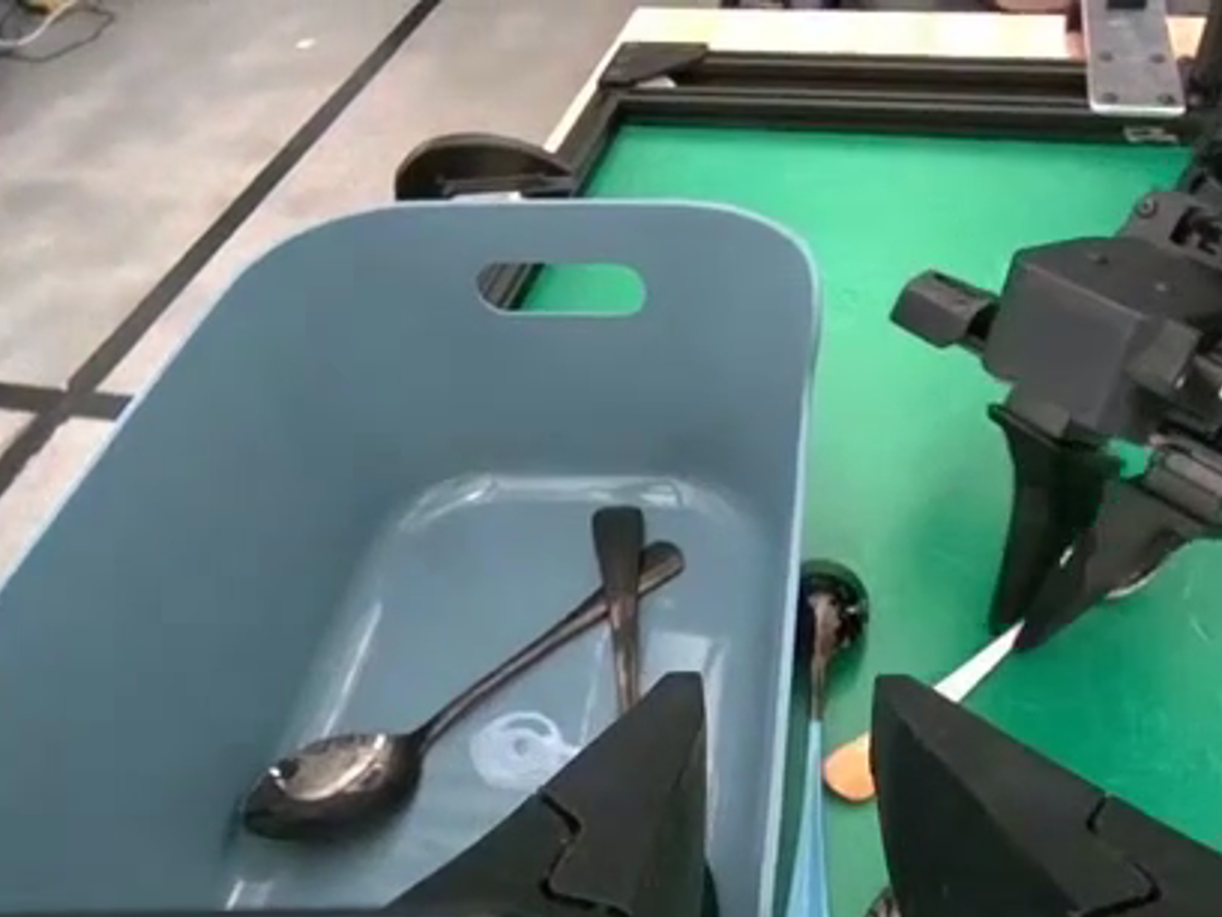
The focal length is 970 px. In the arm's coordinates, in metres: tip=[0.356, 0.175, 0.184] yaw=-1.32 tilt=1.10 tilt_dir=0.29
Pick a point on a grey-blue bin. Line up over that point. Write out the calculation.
Grey-blue bin: at (330, 451)
Spot straight below the gripper: below the image
Error right in the image ≈ -0.152 m
Error up in the image ≈ 0.199 m
Image right, in the arm's axes = (cos(yaw), sin(yaw)) = (cos(-1.32), sin(-1.32)) = (0.248, -0.969)
Image up, in the arm's axes = (-sin(yaw), cos(yaw)) = (0.969, 0.248)
Move = error right · image right + error up · image up = -0.152 · (0.248, -0.969) + 0.199 · (0.969, 0.248) = (0.155, 0.197) m
Goal = tip + move = (0.356, 0.175) + (0.155, 0.197) = (0.511, 0.372) m
Distance to move = √(0.155² + 0.197²) = 0.251 m
Lined up to begin with (within 0.02 m)? 0.251 ≥ 0.02, so no
